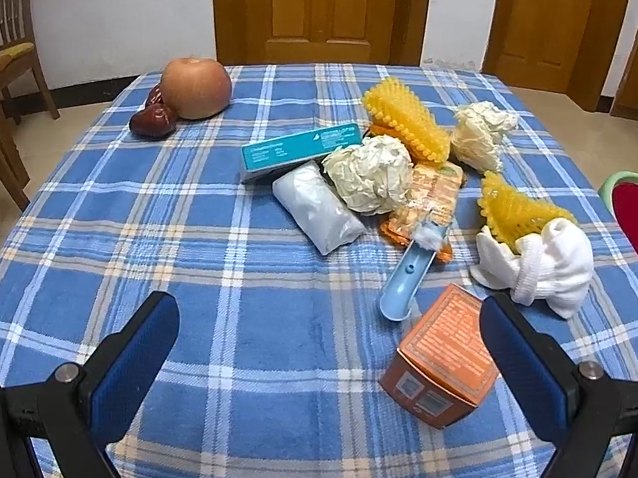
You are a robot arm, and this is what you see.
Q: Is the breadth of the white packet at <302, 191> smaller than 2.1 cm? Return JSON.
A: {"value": false}
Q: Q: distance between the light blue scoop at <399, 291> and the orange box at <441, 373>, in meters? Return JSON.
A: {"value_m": 0.07}
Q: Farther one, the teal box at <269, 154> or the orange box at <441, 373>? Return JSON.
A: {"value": "teal box"}
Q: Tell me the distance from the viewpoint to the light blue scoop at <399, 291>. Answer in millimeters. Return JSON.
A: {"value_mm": 197}
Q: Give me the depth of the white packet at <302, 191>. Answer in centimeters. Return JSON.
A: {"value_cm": 24}
